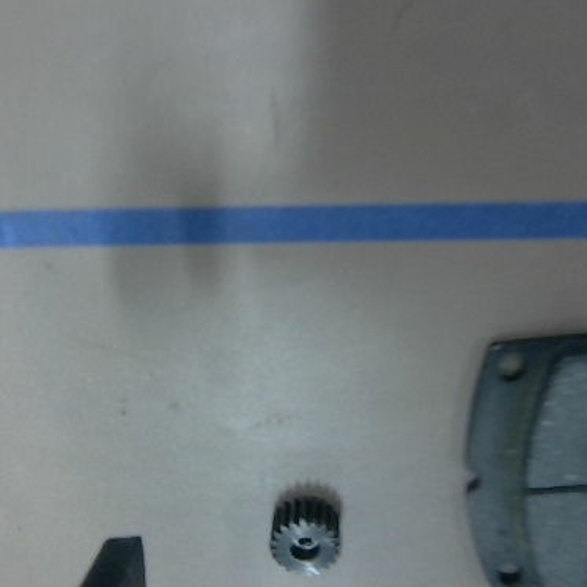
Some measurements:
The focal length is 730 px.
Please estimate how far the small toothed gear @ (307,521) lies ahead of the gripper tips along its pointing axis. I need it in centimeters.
5.4 centimeters
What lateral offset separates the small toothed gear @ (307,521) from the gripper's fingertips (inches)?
left: 0.5 inches
